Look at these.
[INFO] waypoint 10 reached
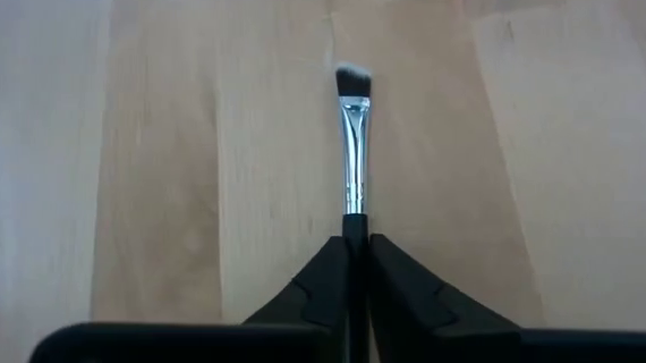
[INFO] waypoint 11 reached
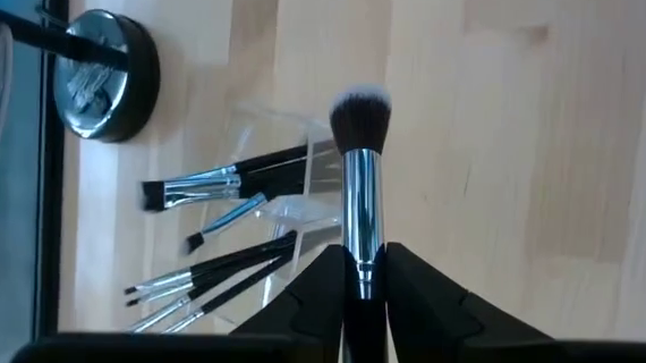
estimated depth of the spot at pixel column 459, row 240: 230 millimetres.
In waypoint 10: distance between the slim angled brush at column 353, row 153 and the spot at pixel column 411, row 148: 20 millimetres.
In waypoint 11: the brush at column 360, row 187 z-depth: 99 millimetres.
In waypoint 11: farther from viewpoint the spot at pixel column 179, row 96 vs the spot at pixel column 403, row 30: The spot at pixel column 179, row 96.
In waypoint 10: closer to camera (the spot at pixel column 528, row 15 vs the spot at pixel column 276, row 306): The spot at pixel column 276, row 306.
